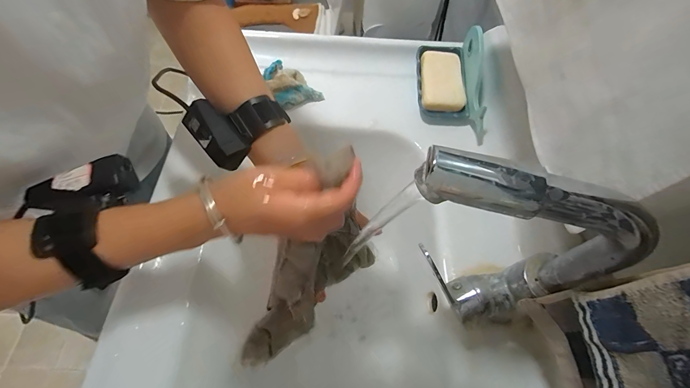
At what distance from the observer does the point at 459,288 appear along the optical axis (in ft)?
0.943

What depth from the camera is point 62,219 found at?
0.218 meters

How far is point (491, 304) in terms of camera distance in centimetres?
27.6

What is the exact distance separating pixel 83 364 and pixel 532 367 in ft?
4.394

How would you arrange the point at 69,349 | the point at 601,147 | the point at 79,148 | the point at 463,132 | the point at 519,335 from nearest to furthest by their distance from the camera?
the point at 601,147 < the point at 79,148 < the point at 519,335 < the point at 463,132 < the point at 69,349

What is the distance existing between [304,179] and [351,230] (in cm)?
11.4

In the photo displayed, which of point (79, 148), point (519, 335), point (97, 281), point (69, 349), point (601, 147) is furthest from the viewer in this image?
point (69, 349)

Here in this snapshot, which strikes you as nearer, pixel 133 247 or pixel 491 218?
pixel 133 247

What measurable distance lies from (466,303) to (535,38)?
0.241 metres

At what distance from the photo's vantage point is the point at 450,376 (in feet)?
1.085

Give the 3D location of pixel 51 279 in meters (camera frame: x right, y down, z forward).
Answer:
(-0.219, 0.064, 0.237)

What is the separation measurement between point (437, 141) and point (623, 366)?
363 mm

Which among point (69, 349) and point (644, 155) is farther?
point (69, 349)

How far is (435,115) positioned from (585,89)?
26.2 cm

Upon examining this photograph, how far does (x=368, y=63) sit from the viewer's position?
1.762 feet

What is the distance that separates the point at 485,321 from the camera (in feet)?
1.117

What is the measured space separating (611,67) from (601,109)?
0.025m

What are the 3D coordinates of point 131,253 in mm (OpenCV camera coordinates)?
(-154, 43, 230)

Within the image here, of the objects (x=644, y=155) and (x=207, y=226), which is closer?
(x=644, y=155)

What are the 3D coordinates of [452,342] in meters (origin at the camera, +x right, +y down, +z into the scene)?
(0.115, 0.159, 0.341)

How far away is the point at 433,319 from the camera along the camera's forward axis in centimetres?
37.6

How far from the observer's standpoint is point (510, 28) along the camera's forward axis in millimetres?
315

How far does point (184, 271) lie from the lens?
36.9 cm
